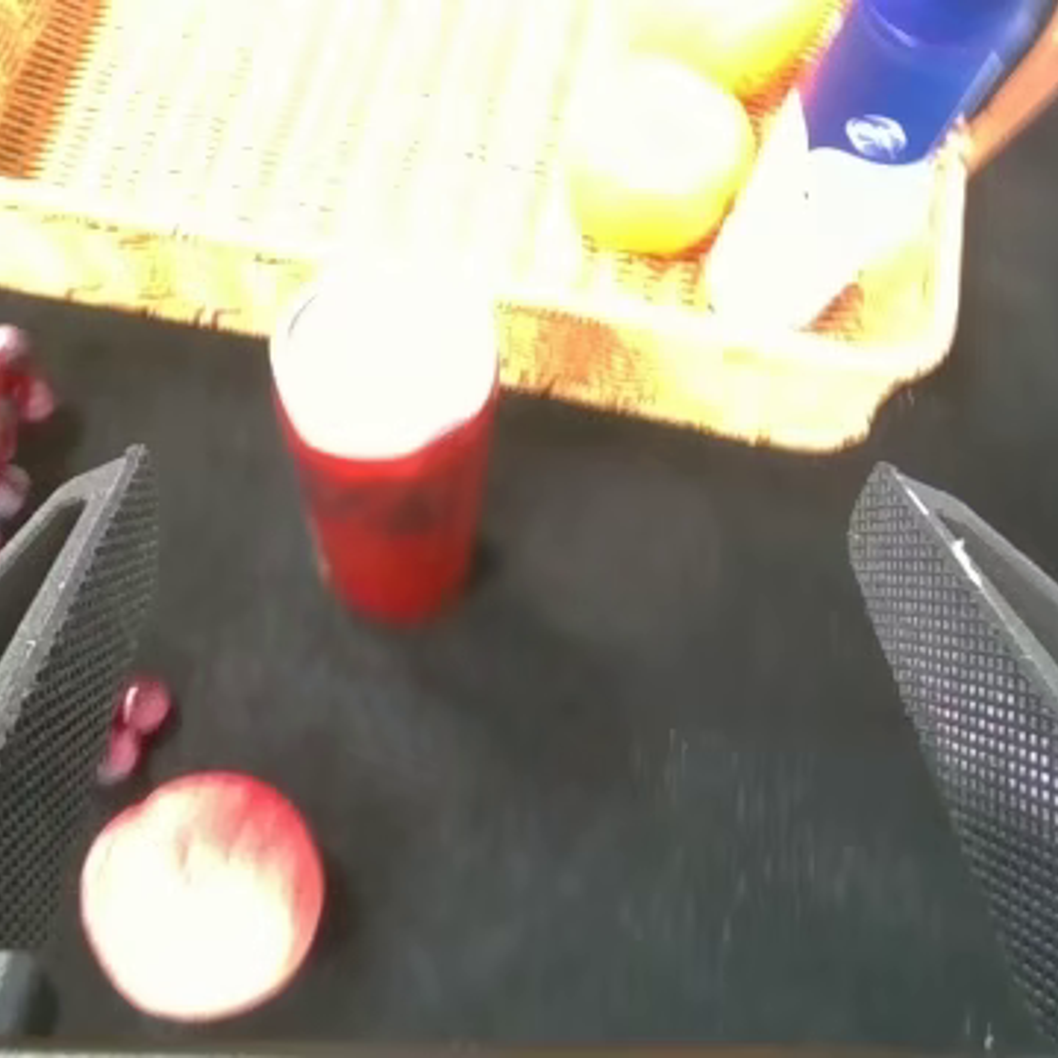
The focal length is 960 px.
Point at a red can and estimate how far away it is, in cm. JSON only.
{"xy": [386, 342], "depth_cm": 22.7}
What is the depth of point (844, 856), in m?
0.322
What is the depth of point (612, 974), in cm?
31.0
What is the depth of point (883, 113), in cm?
27.2
